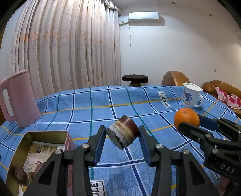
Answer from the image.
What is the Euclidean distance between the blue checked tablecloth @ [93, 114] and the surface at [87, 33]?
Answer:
Just about 147.1 cm.
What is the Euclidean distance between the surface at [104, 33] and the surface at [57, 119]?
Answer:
Just about 202.9 cm.
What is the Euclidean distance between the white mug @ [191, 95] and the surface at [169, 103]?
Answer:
Just about 11.5 cm.
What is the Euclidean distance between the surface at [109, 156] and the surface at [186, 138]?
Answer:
Just about 19.7 cm.
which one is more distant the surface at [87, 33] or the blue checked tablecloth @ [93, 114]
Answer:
The surface at [87, 33], I'd say.
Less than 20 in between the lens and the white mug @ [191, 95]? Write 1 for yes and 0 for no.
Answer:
1
